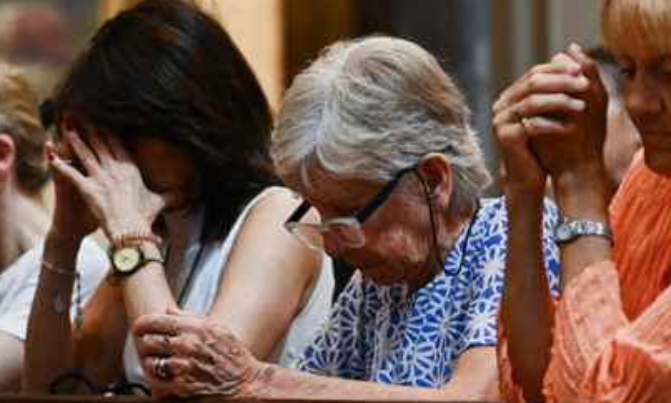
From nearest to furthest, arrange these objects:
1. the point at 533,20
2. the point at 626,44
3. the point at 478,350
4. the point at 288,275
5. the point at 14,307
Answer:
the point at 626,44, the point at 478,350, the point at 288,275, the point at 14,307, the point at 533,20

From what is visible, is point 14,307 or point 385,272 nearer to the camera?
point 385,272

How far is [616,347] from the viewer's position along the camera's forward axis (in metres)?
3.51

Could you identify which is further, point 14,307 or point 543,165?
point 14,307

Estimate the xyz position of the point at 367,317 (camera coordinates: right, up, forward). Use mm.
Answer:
(66, -242, 5174)

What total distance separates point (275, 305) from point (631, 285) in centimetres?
151

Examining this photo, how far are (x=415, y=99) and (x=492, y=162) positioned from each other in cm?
934

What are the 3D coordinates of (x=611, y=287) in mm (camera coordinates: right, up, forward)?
(415, -129, 3704)

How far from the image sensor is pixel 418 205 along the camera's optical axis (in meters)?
4.78

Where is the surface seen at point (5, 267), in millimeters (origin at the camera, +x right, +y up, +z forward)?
(-984, -196, 7377)

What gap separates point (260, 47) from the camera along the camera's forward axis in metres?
16.0

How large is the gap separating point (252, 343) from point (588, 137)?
1.61 metres

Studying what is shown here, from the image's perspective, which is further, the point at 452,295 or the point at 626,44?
the point at 452,295

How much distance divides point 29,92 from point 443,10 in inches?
281

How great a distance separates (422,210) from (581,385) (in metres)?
1.27

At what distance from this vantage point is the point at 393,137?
4686 mm

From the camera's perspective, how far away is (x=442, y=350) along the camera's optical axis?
15.6ft

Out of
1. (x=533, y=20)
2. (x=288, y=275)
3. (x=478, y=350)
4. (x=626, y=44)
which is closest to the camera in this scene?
(x=626, y=44)

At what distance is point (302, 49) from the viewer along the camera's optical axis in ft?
53.6

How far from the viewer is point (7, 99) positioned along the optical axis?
24.4ft

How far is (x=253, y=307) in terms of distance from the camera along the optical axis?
17.7ft

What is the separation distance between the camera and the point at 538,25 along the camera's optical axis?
11.3 m

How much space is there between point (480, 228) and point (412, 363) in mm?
307
